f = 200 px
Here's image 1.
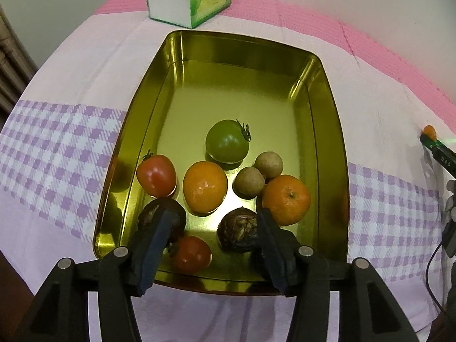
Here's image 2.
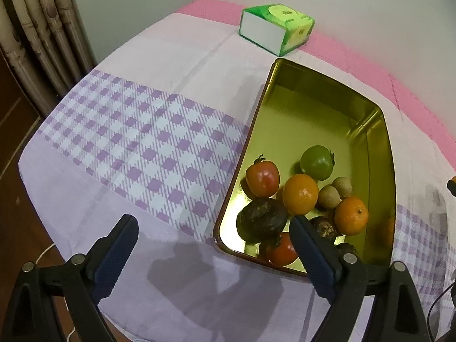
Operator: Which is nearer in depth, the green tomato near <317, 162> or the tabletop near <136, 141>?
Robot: the green tomato
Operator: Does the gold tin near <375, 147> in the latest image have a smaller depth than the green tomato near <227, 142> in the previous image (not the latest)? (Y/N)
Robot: N
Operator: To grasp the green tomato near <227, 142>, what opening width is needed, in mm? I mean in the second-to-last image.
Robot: 35 mm
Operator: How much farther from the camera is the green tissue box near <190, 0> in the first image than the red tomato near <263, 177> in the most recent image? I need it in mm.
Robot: 47 mm
